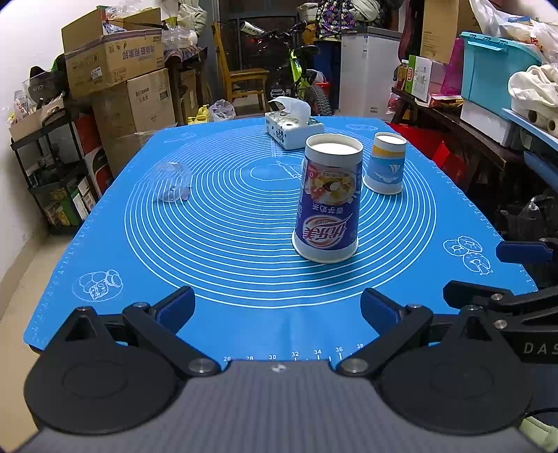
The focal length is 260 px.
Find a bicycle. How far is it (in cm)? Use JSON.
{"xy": [300, 80], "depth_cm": 117.8}
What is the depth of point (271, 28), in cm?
239.5
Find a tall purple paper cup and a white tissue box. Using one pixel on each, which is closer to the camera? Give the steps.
Tall purple paper cup: pixel (328, 199), depth ≈ 23.9 cm
White tissue box: pixel (293, 129), depth ≈ 48.7 cm
Depths: 23.9 < 48.7
Closer to the camera: tall purple paper cup
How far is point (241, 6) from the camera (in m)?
2.163
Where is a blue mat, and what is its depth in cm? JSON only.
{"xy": [223, 251], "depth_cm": 30.0}
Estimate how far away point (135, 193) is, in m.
0.411
